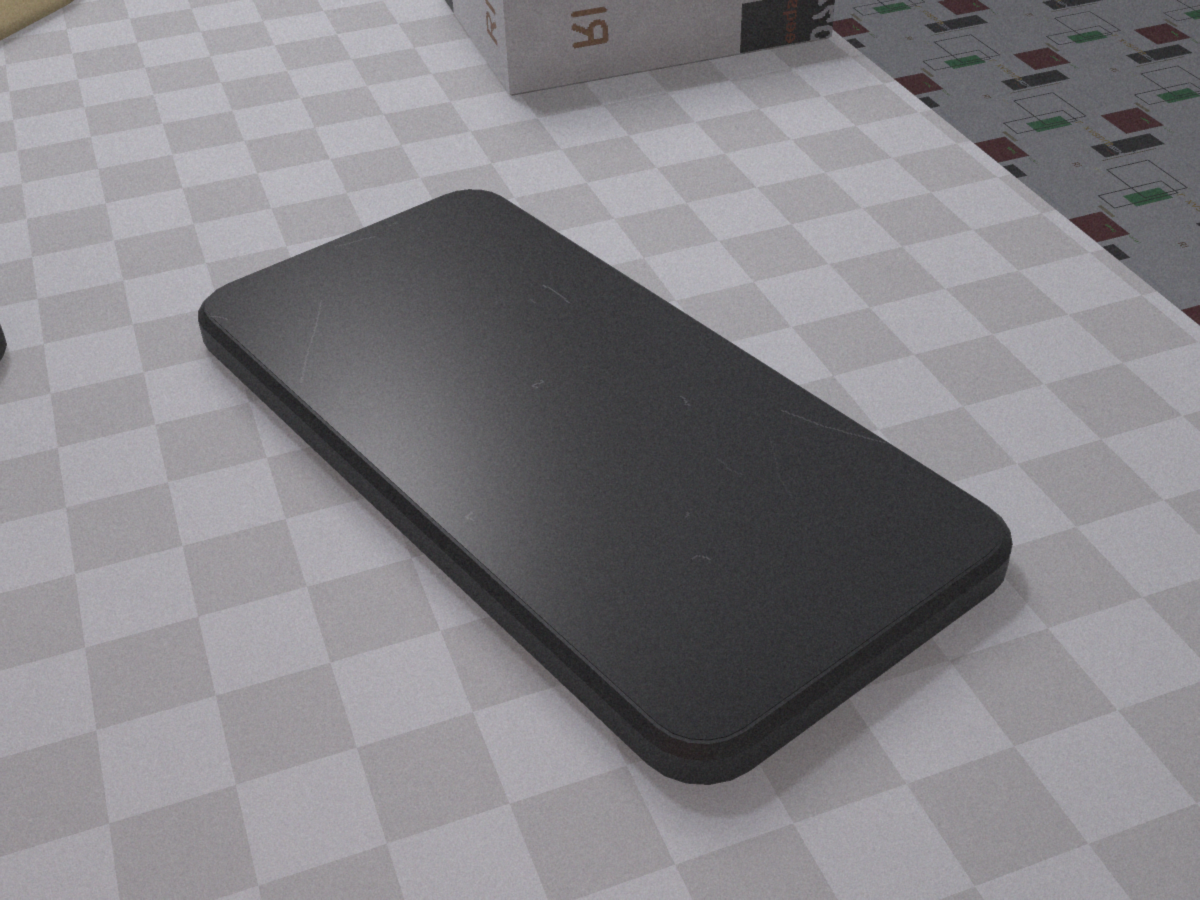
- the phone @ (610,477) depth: 22.1 centimeters
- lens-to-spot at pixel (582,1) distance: 33.1 centimeters
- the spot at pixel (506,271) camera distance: 26.7 centimeters
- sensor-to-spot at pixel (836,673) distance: 19.1 centimeters
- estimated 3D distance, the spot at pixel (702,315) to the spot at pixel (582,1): 10.3 centimeters
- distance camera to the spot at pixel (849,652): 19.3 centimeters
